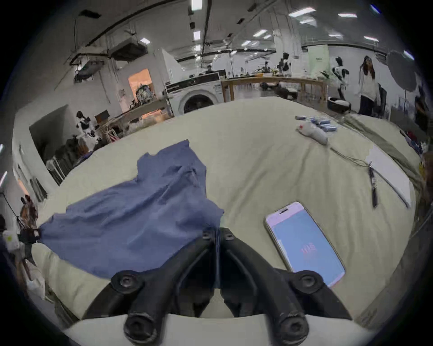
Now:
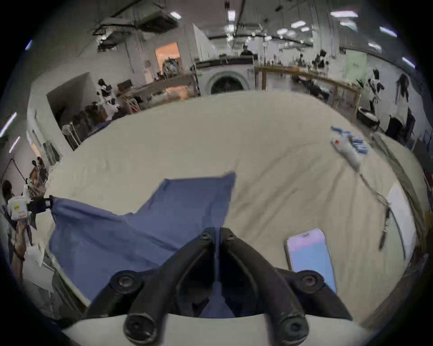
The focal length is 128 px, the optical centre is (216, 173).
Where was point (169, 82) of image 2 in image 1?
[144, 108]
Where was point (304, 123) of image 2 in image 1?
[269, 120]
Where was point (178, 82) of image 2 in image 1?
[152, 107]
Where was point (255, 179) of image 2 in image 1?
[225, 173]
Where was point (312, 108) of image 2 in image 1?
[277, 106]
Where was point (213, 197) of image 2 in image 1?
[188, 195]
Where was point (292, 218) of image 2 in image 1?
[266, 198]
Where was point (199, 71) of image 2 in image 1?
[170, 94]
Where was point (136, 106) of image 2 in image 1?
[115, 136]
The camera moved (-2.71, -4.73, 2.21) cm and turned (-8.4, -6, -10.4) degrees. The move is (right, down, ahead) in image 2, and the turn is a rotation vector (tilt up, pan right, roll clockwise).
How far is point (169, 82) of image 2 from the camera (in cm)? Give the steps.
Match in image 1: (144, 108)
Lens distortion: too large to triangulate
Estimated depth ≈ 118.1 cm
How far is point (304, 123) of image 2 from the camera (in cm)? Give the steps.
Match in image 1: (269, 120)
Lens distortion: too large to triangulate
Estimated depth ≈ 39.0 cm
